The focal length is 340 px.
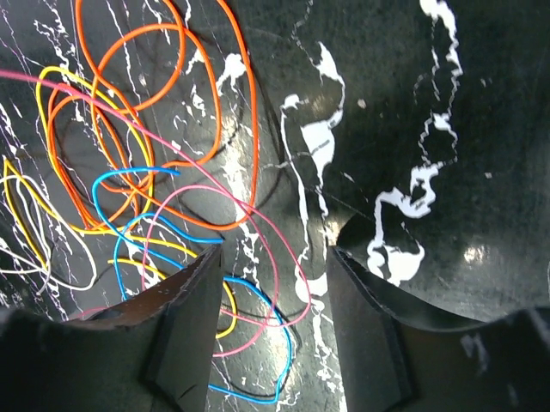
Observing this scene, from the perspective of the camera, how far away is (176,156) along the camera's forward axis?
17.8cm

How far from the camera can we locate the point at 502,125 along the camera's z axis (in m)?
0.106

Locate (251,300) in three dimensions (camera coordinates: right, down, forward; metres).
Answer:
(-0.016, 0.053, 0.195)

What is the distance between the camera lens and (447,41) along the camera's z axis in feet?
0.342

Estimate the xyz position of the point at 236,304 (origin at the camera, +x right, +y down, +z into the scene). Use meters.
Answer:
(-0.025, 0.057, 0.203)

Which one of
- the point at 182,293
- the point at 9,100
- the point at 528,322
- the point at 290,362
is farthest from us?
the point at 9,100

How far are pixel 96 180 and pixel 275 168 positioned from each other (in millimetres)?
136

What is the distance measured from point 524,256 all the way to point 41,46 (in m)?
0.262

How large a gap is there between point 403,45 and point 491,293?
3.87 inches

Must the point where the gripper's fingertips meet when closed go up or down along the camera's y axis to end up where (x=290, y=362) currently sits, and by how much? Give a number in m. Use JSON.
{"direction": "down", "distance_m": 0.073}

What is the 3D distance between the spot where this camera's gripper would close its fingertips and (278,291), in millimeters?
41

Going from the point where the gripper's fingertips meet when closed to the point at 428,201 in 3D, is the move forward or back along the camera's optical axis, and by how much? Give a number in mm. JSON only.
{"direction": "back", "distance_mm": 23}

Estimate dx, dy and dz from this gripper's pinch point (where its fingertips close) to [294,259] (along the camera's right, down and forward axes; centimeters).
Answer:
(1.0, 0.6, 1.9)

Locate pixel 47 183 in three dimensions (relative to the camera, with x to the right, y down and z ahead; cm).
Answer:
(-17.4, -2.0, 25.1)

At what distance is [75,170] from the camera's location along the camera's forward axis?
22.6 cm

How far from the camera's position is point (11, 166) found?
0.264 metres

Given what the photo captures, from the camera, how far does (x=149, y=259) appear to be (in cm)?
22.8

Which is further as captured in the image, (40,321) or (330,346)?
(330,346)

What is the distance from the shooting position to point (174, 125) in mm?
170

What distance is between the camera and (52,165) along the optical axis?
23.2 centimetres

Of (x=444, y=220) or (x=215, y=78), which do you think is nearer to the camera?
(x=444, y=220)

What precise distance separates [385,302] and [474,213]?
6.1 cm

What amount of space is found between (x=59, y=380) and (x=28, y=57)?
0.234 m

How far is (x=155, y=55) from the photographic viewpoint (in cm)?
15.8

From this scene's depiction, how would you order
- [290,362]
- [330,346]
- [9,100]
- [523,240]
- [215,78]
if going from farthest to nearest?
[9,100]
[290,362]
[330,346]
[215,78]
[523,240]

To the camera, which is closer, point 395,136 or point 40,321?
point 40,321

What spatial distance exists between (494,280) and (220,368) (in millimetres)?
190
